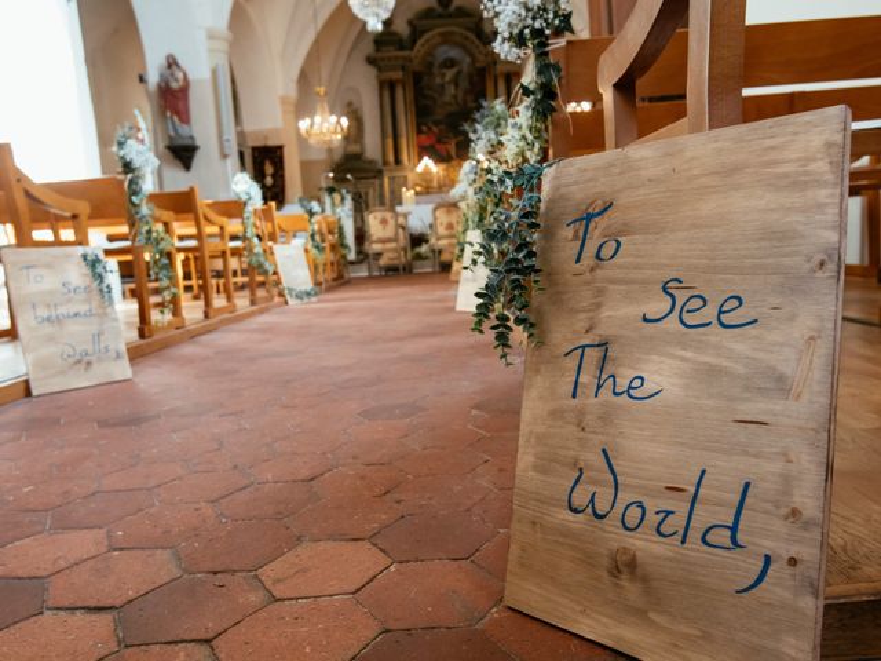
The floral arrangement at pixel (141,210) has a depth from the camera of 4.17m.
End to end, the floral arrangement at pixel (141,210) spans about 1.03m.
